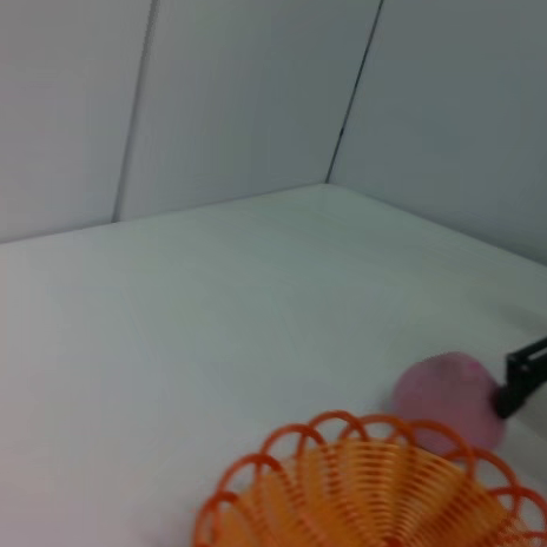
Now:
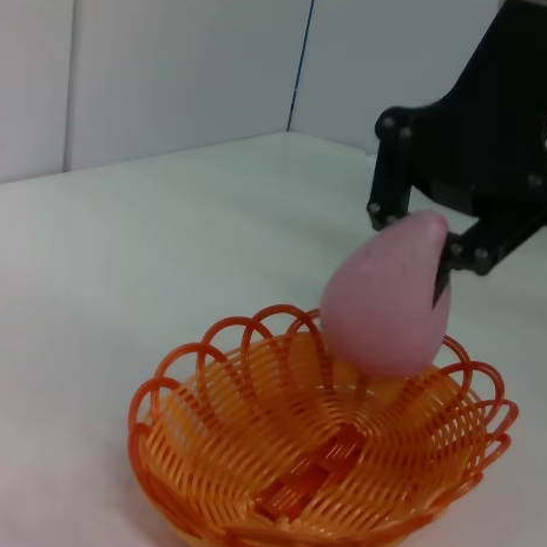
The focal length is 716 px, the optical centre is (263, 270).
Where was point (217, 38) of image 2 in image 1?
[270, 96]
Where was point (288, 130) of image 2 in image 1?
[327, 182]
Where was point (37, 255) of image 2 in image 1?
[88, 315]
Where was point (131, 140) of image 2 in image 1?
[179, 193]
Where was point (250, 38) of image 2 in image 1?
[301, 96]
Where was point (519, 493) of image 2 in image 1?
out of view
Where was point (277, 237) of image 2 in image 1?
[318, 306]
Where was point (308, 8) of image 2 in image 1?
[358, 68]
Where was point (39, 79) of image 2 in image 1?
[101, 136]
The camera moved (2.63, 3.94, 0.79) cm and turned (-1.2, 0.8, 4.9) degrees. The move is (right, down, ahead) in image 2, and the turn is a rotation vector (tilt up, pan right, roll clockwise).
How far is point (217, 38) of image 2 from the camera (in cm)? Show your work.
Same point in image 1: (270, 96)
Lens distortion: small
With the camera's turn undone = (270, 96) rotated by (1.2, -0.8, -4.9) degrees = (244, 80)
Shift in y = 80 - 38 = 42 px
Pixels from centre = 80 - 270 = -190 px
Depth = (focal length × move down - pixels from centre × move ahead) / shift = (716 × 3.94 - (-190) × 0.79) / 42 = (2821.04 - (-150.1)) / 42 = 2971.14 / 42 = 70.7 cm
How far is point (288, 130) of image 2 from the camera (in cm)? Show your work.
Same point in image 1: (327, 182)
Lens distortion: small
With the camera's turn undone = (327, 182) rotated by (1.2, -0.8, -4.9) degrees = (309, 162)
Shift in y = 162 - 130 = 32 px
Pixels from centre = 162 - 270 = -108 px
Depth = (focal length × move down - pixels from centre × move ahead) / shift = (716 × 3.94 - (-108) × 0.79) / 32 = (2821.04 - (-85.32)) / 32 = 2906.36 / 32 = 90.8 cm
